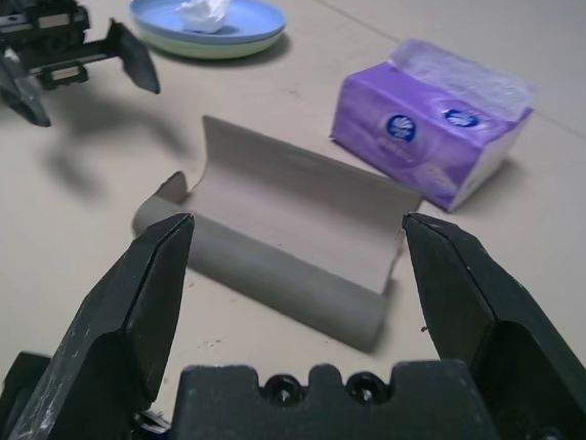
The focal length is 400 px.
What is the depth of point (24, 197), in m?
0.278
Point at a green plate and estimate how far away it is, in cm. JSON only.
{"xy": [233, 48], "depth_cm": 44.0}
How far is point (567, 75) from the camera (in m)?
0.554
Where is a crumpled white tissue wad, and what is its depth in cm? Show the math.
Pixel: (203, 9)
Edges: (181, 4), (225, 15)
Span in the image = sqrt((225 - 181)^2 + (15 - 4)^2) = 45 px
Real span ≈ 5.4 cm
Depth = focal length * real span / span in the image = 400 * 5.4 / 45 = 48.0 cm
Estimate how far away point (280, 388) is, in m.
0.064
